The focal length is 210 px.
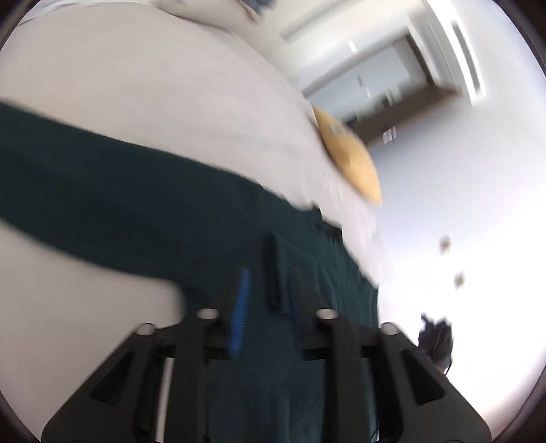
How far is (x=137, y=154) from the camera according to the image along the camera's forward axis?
15.6 cm

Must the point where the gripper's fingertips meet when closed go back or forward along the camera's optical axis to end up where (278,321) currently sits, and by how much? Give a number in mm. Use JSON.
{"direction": "forward", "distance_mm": 59}

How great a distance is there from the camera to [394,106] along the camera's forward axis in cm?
235.5

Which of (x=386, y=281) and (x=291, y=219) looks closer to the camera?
(x=291, y=219)

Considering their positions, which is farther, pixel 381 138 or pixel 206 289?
pixel 381 138

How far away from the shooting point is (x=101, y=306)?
11.2cm

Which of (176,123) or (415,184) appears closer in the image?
(176,123)

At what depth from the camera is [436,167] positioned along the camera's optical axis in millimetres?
1697

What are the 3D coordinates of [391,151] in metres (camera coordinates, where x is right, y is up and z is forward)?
(1.575, 0.873, 2.216)

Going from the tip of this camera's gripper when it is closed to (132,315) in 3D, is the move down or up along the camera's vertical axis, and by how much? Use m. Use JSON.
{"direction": "down", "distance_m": 0.039}

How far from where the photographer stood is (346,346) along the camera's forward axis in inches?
2.26

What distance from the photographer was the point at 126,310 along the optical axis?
0.413 ft

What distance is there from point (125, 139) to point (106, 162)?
0.050 metres

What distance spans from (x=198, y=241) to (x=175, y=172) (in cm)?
6.8

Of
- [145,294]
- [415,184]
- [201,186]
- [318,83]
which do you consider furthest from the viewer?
[318,83]

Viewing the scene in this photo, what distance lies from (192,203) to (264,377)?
0.561ft

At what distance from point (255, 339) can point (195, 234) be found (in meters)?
0.106

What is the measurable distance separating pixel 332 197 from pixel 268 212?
0.343 metres

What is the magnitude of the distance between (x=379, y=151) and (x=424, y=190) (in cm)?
85.6

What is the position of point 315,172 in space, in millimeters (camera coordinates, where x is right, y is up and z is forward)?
(130, 126, 535)

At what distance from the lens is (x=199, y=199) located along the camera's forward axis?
0.192 metres

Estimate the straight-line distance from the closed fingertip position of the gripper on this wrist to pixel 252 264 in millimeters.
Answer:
75

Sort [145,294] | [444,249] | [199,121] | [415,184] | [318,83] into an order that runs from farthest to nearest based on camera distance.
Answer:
[318,83] → [415,184] → [444,249] → [199,121] → [145,294]

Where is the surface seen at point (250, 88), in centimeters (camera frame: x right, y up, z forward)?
(-4.3, 36.6, 50.1)

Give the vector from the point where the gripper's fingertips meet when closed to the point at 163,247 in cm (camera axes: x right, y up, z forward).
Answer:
(-7.9, 1.4, 1.9)

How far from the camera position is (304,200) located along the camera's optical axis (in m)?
0.400

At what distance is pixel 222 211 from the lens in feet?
0.677
